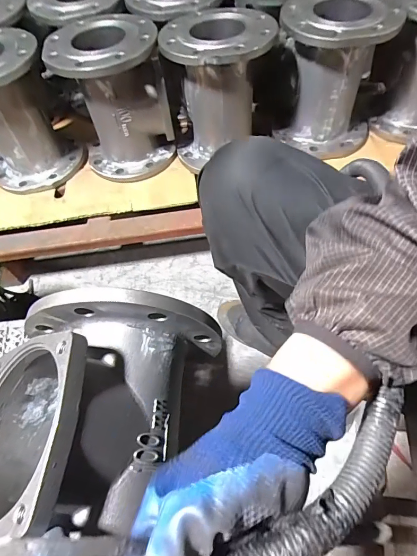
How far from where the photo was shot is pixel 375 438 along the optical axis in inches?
8.80

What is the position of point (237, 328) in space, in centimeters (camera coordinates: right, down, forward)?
(5.8, 10.1, 70.1)

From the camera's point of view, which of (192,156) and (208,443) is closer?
(208,443)

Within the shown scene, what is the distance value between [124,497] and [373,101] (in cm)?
99.5

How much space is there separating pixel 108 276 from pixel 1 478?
54.2 centimetres

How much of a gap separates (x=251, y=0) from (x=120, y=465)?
828 millimetres

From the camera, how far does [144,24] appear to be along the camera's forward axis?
65.4 cm

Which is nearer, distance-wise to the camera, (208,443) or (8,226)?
(208,443)

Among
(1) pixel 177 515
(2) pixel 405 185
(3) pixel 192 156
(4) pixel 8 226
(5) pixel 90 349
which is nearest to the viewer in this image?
(1) pixel 177 515

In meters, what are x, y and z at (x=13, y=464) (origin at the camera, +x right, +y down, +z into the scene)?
(-0.187, 0.179, 0.338)

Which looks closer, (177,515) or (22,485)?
(177,515)

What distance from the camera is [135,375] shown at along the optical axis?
0.324 metres

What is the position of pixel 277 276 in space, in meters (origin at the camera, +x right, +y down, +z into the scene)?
(0.075, -0.002, 0.386)

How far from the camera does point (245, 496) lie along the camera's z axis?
0.587ft

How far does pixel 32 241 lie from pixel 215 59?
0.488 metres

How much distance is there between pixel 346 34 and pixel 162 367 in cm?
62.0

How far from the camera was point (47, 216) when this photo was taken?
0.735 metres

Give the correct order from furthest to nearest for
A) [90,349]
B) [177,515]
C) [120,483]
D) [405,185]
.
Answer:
[90,349]
[120,483]
[405,185]
[177,515]

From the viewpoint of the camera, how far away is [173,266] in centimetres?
83.7

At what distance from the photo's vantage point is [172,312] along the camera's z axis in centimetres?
32.7

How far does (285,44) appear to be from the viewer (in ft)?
2.438

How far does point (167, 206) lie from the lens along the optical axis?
29.96 inches

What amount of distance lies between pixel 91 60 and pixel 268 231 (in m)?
0.470
